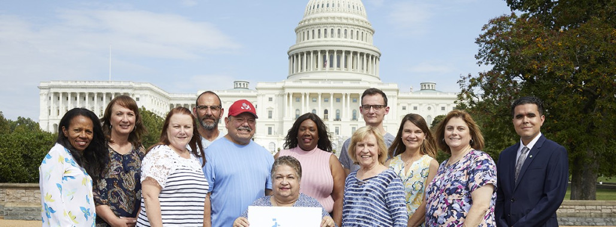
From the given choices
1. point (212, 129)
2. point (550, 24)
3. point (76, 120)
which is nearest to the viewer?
point (76, 120)

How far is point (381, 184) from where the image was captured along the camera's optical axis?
5.60 m

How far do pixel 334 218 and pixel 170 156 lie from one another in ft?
6.44

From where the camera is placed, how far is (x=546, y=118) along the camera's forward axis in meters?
18.5

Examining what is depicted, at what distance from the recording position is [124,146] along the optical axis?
21.3ft

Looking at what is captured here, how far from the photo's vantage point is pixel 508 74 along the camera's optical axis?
65.3ft

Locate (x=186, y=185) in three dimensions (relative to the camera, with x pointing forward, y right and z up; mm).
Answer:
(5629, -1218, -723)

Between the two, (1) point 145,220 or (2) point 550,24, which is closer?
(1) point 145,220

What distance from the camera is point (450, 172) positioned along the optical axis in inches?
225

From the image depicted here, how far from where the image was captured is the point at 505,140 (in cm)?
2245

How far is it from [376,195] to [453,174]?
31.6 inches

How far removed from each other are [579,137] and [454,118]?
1363 cm

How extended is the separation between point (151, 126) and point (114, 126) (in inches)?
1898

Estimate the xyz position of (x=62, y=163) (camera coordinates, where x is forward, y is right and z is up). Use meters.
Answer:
(5.42, -2.37, -0.48)

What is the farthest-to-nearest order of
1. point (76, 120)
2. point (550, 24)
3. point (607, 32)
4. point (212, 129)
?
point (550, 24)
point (607, 32)
point (212, 129)
point (76, 120)

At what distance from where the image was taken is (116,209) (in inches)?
240

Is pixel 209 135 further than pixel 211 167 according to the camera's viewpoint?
Yes

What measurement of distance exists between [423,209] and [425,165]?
0.53 metres

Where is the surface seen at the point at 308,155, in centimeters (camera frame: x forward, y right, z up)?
(663, 0, -50)

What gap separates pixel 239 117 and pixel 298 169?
1169 mm

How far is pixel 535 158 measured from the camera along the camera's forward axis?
20.3ft

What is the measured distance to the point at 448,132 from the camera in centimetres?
588

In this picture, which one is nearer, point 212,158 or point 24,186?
point 212,158
